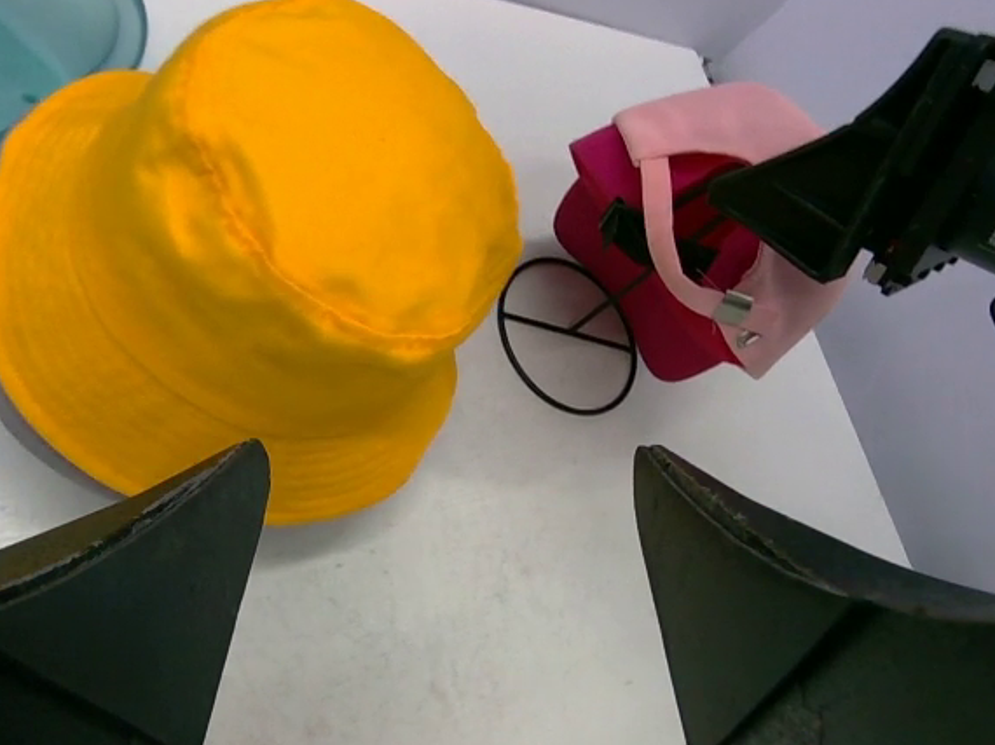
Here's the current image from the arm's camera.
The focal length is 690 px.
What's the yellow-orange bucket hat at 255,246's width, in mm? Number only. 218
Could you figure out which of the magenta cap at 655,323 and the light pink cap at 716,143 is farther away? magenta cap
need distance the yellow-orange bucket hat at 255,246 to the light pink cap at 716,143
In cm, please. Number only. 27.5
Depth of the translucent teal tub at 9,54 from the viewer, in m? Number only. 0.424
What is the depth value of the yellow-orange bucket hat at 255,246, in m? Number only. 0.214
